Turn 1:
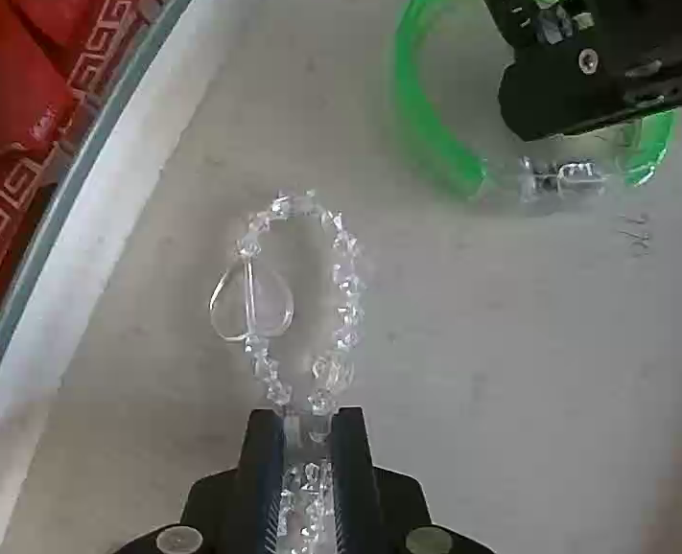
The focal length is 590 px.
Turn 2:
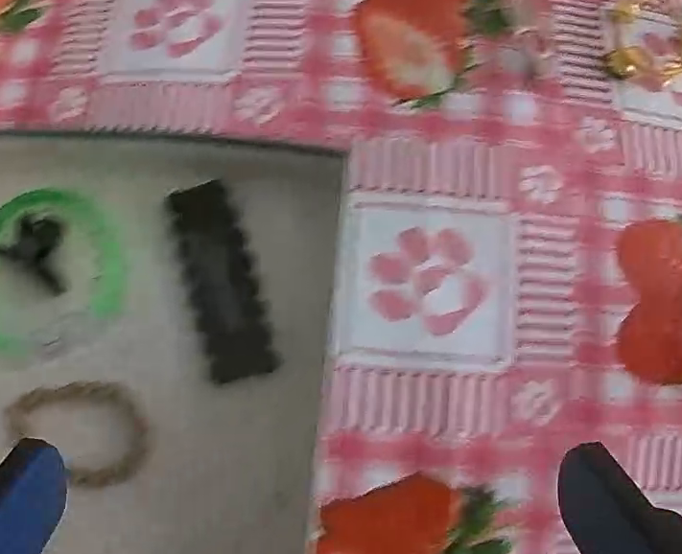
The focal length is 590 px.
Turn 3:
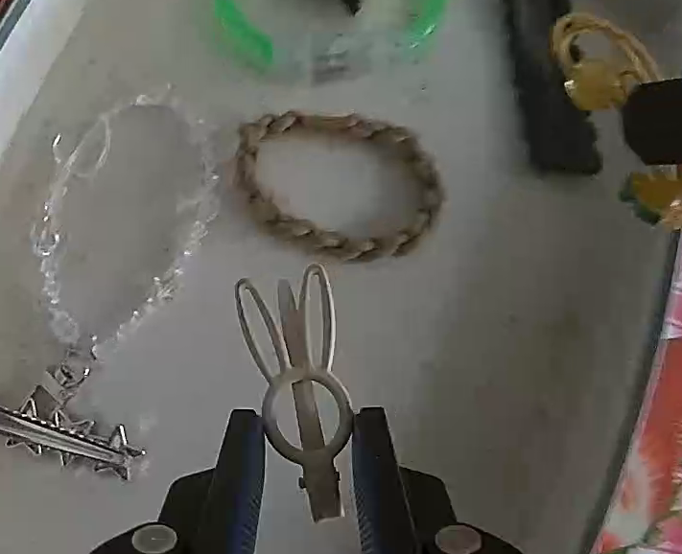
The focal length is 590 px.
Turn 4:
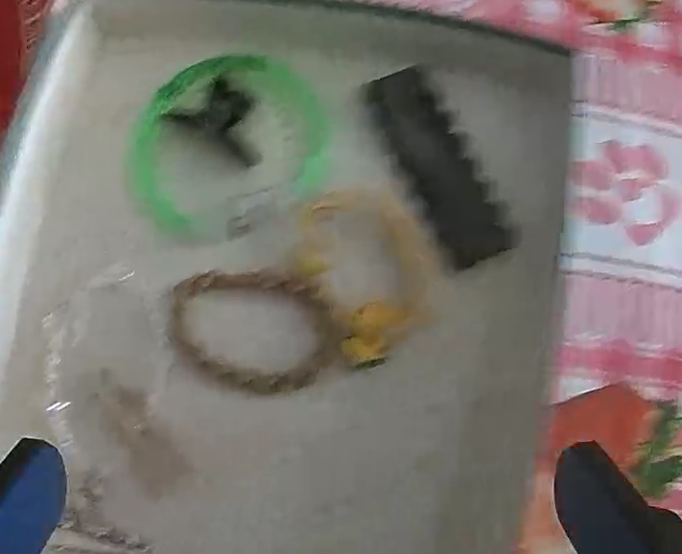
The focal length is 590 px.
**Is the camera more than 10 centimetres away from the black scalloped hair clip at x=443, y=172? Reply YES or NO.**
YES

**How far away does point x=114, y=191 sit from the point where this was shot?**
22.9 centimetres

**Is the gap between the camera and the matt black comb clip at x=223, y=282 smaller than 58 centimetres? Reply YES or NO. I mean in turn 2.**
YES

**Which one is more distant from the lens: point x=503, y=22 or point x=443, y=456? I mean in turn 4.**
Point x=503, y=22

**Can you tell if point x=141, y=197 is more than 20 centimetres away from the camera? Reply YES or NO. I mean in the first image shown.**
NO

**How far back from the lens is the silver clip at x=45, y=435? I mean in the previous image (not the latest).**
15.1 centimetres

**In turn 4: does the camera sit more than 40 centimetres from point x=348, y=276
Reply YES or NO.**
NO

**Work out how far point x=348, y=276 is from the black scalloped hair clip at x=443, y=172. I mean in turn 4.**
5.3 centimetres

